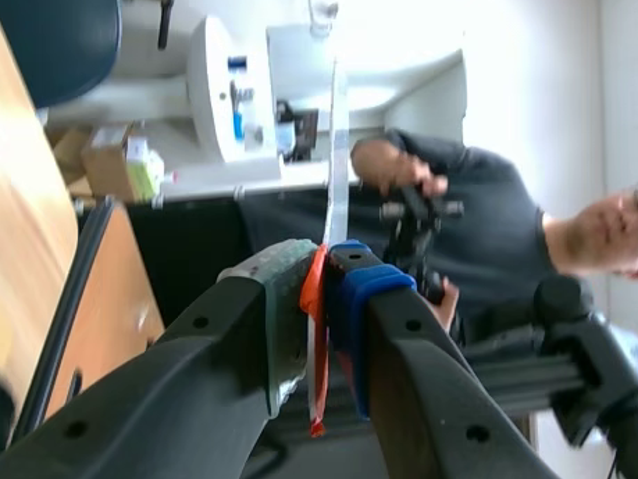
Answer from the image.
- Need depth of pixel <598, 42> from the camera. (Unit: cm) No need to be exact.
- ~253 cm
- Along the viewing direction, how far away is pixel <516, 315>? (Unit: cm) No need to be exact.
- ~98 cm
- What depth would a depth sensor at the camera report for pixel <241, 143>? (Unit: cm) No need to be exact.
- ~253 cm
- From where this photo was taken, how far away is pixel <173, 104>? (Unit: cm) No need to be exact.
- ~229 cm
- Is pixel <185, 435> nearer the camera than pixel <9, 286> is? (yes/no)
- yes
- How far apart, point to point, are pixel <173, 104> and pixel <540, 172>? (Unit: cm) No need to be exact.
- ~172 cm
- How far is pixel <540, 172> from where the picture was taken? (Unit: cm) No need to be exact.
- ~260 cm
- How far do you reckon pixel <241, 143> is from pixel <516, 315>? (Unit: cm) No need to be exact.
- ~180 cm
